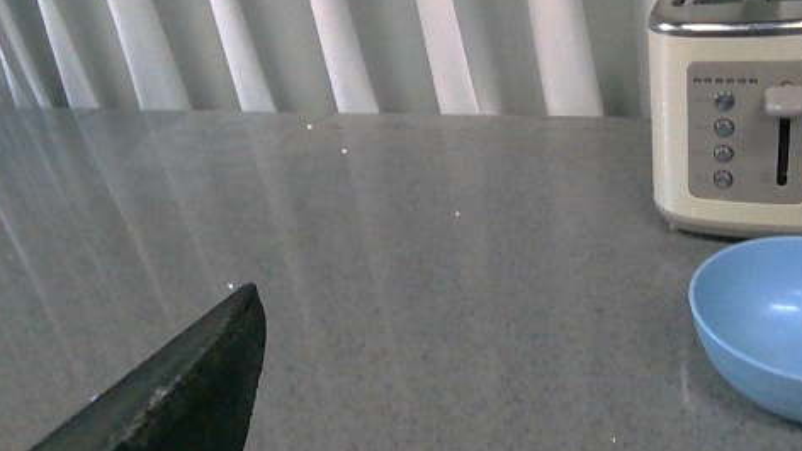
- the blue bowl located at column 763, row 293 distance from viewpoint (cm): 43.7
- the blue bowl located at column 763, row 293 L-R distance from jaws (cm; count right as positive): +17.9
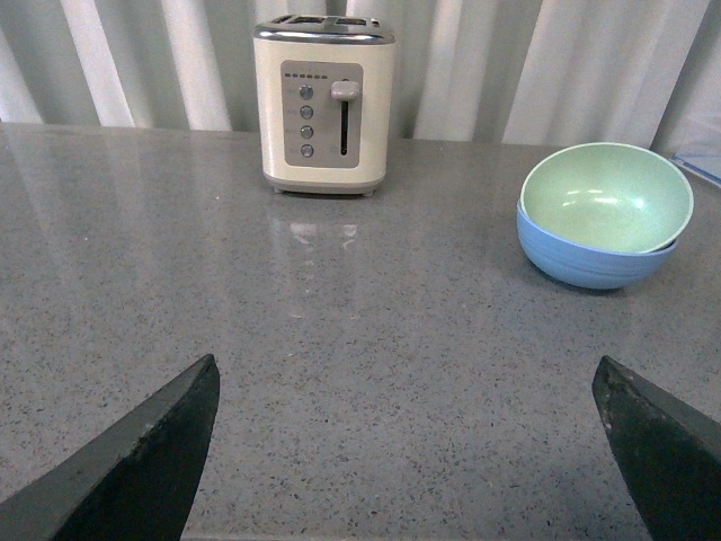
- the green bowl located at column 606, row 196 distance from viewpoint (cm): 43.7
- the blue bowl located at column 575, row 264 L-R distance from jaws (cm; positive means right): +16.7
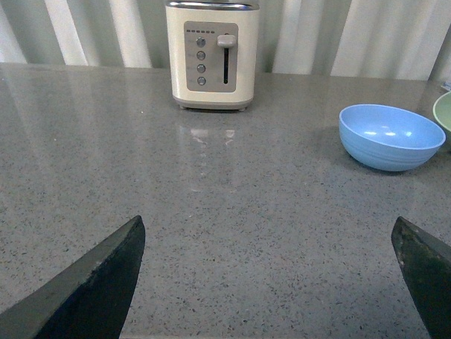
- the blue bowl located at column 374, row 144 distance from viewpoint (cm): 35.7
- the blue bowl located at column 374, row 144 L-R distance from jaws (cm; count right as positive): +15.7
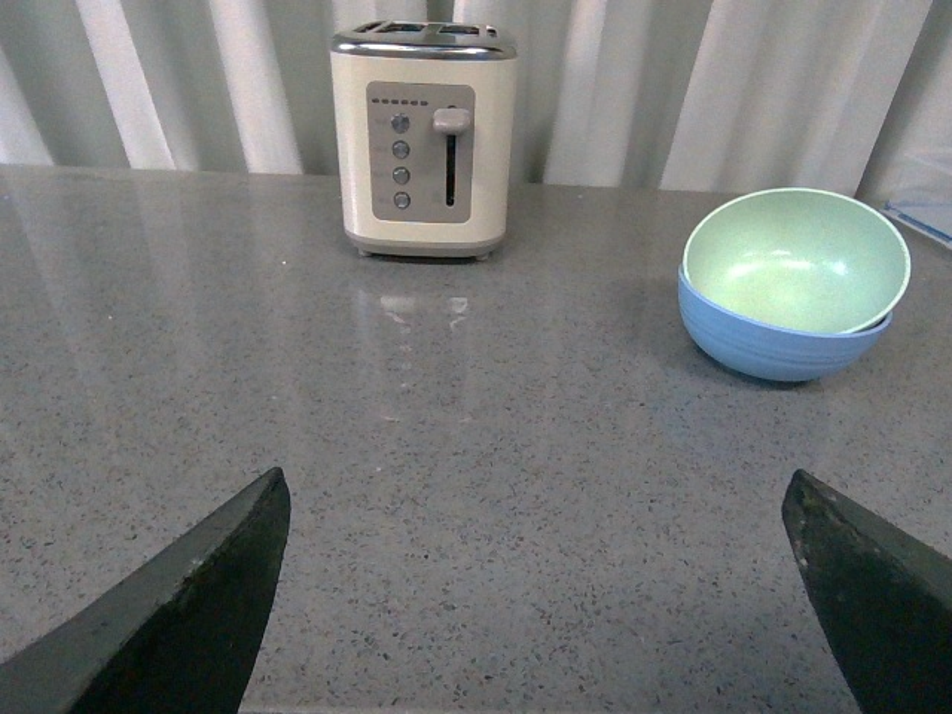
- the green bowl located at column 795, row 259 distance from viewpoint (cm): 43.5
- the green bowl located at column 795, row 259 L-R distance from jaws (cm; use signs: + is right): +22.7
